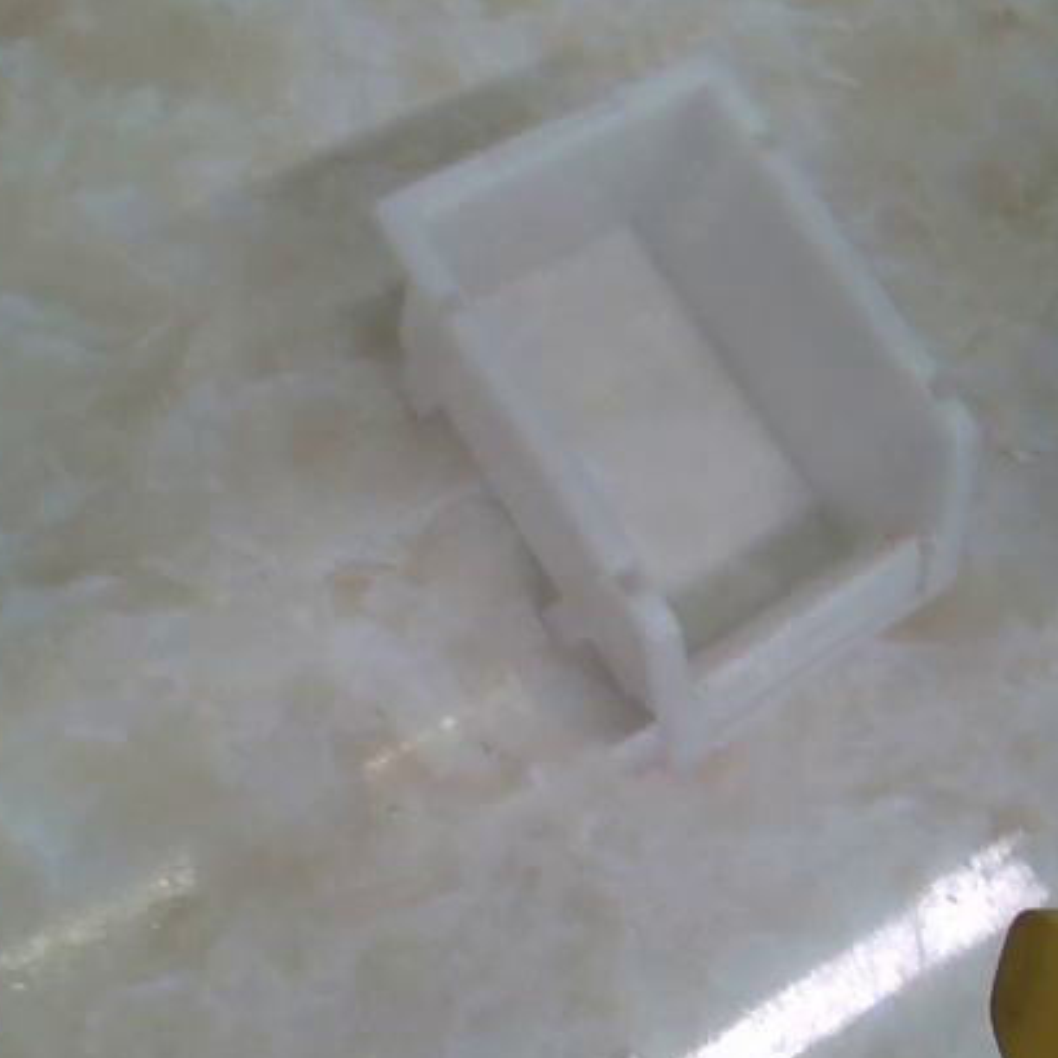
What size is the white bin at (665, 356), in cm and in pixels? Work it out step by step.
True span ≈ 18.4 cm
Edges: (503, 145), (845, 646)
Span in pixels = sqrt((845 - 503)^2 + (646 - 145)^2) = 607 px
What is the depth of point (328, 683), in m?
0.33
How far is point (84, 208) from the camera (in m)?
0.35
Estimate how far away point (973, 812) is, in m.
0.35
